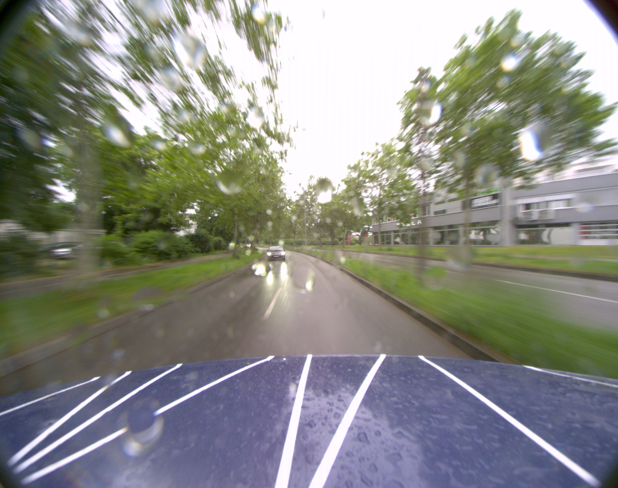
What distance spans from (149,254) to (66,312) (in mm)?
15029

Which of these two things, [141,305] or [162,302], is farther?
[162,302]

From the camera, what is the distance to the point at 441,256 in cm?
1716

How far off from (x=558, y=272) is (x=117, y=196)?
64.8ft

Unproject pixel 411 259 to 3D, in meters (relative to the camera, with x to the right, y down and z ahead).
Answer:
(8.88, 1.13, 19.08)

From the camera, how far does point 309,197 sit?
5880 cm

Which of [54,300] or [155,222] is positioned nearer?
[54,300]

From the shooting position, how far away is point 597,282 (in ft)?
24.6

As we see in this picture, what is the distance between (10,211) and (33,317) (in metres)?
8.55

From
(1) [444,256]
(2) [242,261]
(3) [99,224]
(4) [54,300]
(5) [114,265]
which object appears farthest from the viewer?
(3) [99,224]

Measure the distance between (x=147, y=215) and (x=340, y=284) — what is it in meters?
24.8

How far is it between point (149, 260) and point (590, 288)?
24600 mm

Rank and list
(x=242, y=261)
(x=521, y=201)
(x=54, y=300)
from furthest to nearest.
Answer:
(x=521, y=201)
(x=242, y=261)
(x=54, y=300)

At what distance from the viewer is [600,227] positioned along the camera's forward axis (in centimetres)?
2560

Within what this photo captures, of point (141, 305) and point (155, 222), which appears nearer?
point (141, 305)

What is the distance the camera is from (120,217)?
74.1ft

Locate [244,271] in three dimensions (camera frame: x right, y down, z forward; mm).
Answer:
(-4280, 1669, 14225)

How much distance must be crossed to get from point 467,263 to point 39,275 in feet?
76.1

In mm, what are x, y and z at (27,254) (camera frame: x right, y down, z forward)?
(-12987, 366, 9978)

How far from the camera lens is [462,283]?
331 inches

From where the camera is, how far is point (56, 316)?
16.2 ft

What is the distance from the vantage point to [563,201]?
2729 cm

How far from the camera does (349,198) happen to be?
30632 mm
